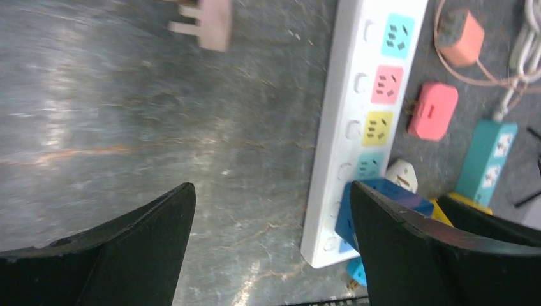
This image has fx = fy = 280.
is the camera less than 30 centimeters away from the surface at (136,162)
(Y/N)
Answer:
Y
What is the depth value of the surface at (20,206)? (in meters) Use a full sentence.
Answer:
The surface at (20,206) lies at roughly 0.185 meters from the camera.
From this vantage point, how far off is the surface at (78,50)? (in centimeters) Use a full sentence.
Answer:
The surface at (78,50) has a depth from the camera of 17.1 centimeters.
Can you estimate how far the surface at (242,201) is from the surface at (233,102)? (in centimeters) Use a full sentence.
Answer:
The direct distance between the surface at (233,102) and the surface at (242,201) works out to 9.6 centimeters.
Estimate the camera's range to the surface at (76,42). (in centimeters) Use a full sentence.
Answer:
The distance between the lens and the surface at (76,42) is 16.9 centimeters.
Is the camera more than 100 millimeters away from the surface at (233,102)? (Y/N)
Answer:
Y
